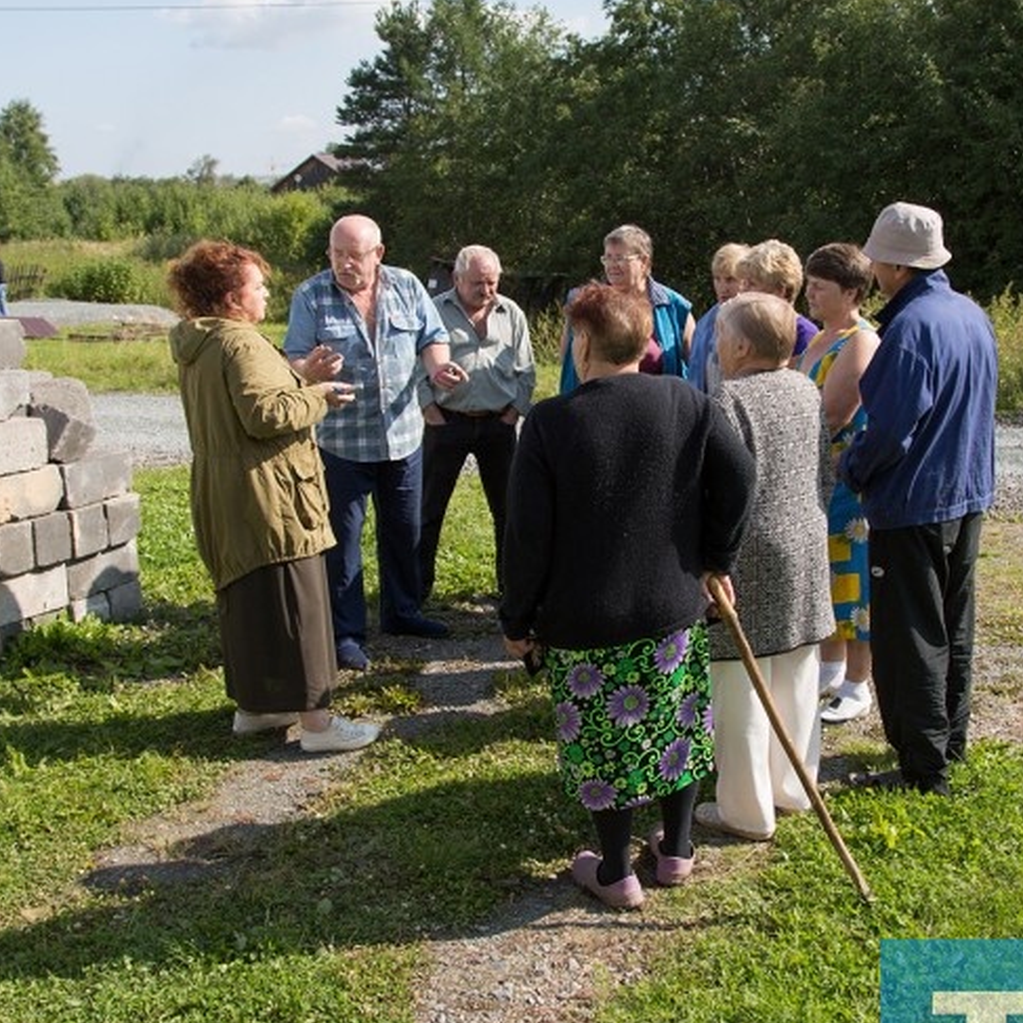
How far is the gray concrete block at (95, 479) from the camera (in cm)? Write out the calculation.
Endpoints: (63, 487), (131, 465)
True size: about 34.9 cm
Size in the image = sqrt((131 - 63)^2 + (487 - 465)^2) = 71 px
Focal length: about 1320 px
Distance = focal length * true size / size in the image = 1320 * 34.9 / 71 = 648.8 cm
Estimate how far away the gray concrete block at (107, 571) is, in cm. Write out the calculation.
Endpoints: (67, 584), (139, 560)
True size: about 37.9 cm
Size in the image = sqrt((139 - 67)^2 + (584 - 560)^2) = 76 px
Distance = focal length * true size / size in the image = 1320 * 37.9 / 76 = 658.3 cm
